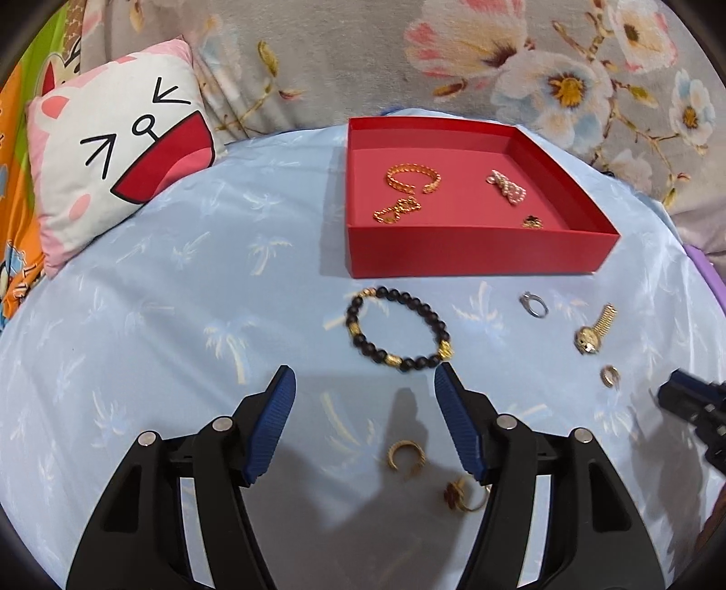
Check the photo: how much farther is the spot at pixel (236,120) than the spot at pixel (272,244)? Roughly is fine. 183 millimeters
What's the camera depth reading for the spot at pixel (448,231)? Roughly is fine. 167 millimeters
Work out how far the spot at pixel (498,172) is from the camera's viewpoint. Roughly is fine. 289 millimeters
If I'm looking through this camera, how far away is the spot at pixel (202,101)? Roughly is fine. 350 millimeters
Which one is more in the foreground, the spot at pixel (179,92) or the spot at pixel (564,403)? the spot at pixel (564,403)
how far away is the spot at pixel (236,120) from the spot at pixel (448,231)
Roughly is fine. 484 millimeters
